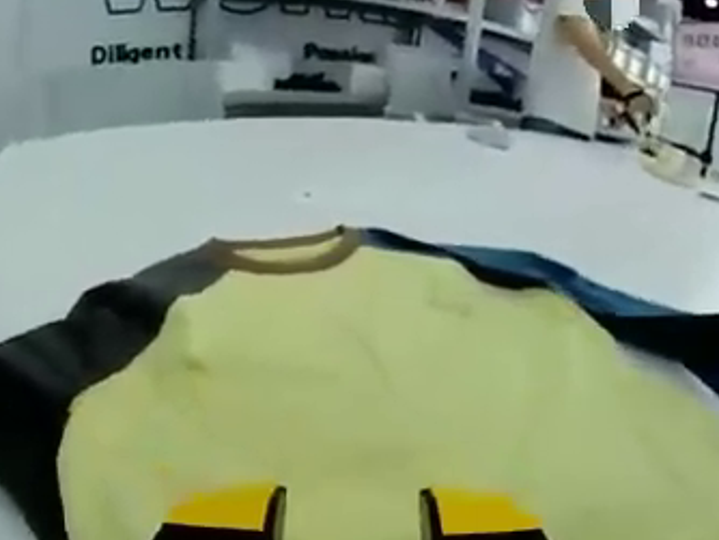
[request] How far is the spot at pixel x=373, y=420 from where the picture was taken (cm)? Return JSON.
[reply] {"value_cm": 21.9}
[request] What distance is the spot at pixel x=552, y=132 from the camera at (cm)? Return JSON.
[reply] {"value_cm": 156.2}
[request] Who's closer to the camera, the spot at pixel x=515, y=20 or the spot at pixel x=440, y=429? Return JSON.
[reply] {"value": "spot at pixel x=440, y=429"}
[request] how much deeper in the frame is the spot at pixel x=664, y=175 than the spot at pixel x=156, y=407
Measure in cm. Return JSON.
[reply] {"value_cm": 95.0}
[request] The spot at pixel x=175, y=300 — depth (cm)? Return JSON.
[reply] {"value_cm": 28.2}
